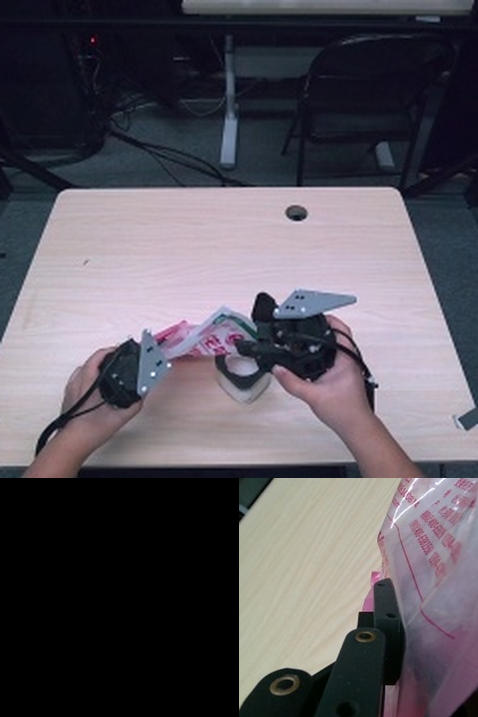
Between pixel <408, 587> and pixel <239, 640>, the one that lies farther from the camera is pixel <239, 640>.
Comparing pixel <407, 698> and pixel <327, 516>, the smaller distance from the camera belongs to pixel <407, 698>.
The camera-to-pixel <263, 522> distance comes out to 41.1 cm.
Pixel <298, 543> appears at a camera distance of 32.4 cm.
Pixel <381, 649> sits 7.0 cm from the camera.
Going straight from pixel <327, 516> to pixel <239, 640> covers 18.3 cm.
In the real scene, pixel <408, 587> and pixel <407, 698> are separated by 4.0 cm, point to point.
